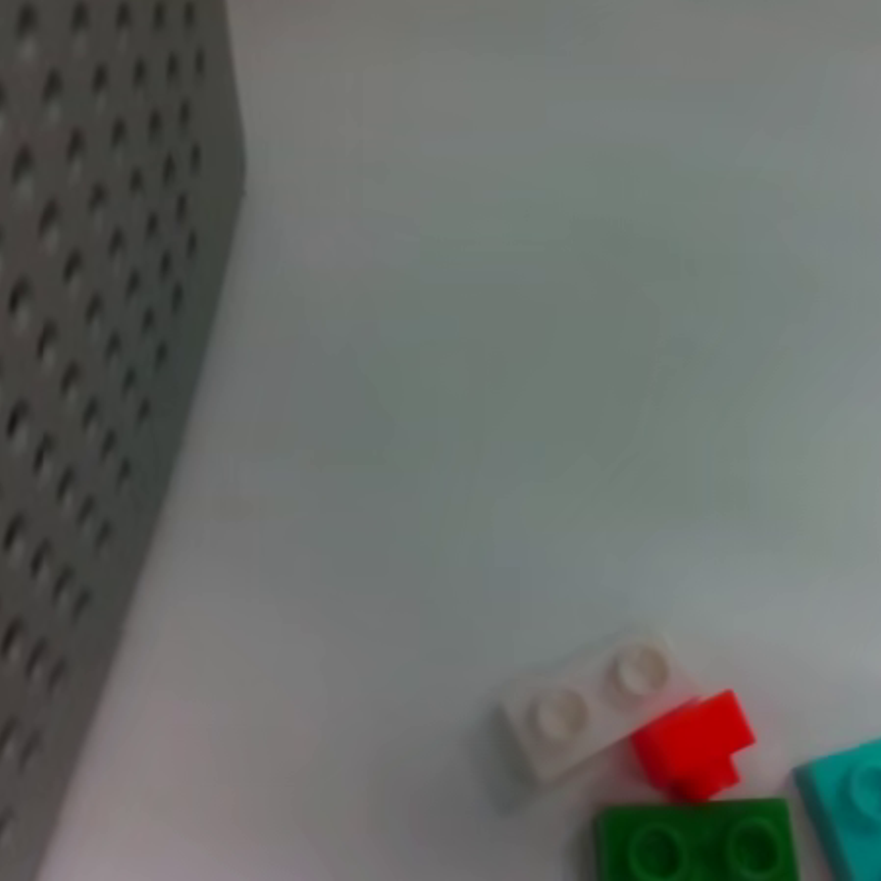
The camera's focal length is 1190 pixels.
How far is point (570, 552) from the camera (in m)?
0.215
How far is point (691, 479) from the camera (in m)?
0.223
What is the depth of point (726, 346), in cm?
23.6
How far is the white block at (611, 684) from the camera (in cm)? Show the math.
Real span ≈ 2.9 cm
Edges: (517, 740), (670, 651)
Span in the image = √((670 − 517)² + (740 − 651)²) = 177 px
Depth = focal length × real span / span in the image = 1190 × 2.9 / 177 = 19.5 cm
